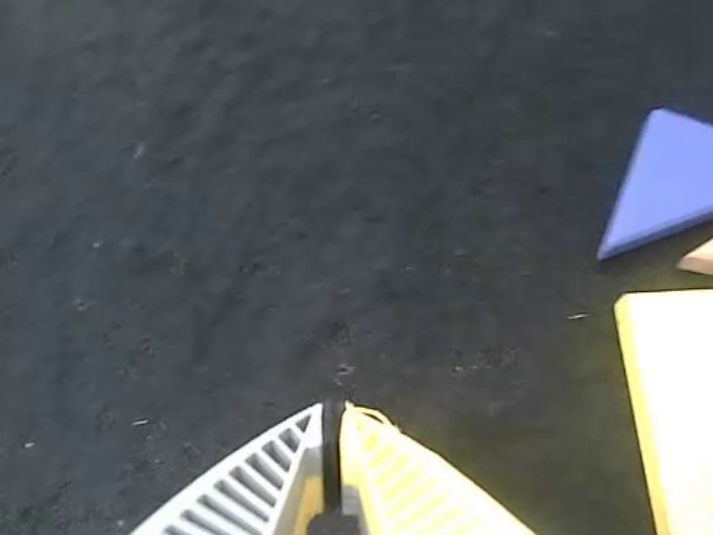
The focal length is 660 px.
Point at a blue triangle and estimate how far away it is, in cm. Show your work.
Location: (696, 171)
Edge pixels: (671, 111), (711, 217)
Span in pixels = √((711 - 671)² + (217 - 111)²) = 113 px
Real span ≈ 3.0 cm
Depth = focal length · real span / span in pixels = 660 · 3.0 / 113 = 17.5 cm
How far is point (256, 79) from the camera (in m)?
0.194
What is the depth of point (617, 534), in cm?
14.9
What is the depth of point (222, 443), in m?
0.157
